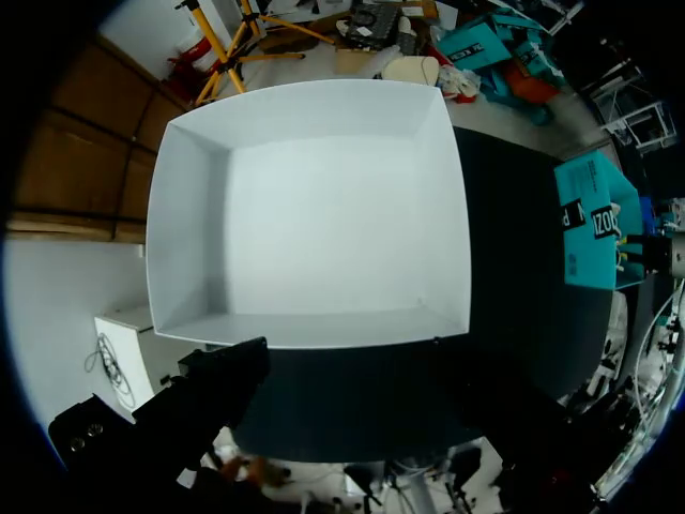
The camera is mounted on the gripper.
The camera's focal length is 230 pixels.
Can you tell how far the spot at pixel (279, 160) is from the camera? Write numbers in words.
Three hundred thirty-seven millimetres.
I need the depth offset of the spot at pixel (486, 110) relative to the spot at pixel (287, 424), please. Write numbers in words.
Seven hundred fifty-seven millimetres.
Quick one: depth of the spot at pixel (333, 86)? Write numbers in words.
Two hundred eight millimetres.
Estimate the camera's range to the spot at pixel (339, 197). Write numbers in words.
Three hundred forty-one millimetres.
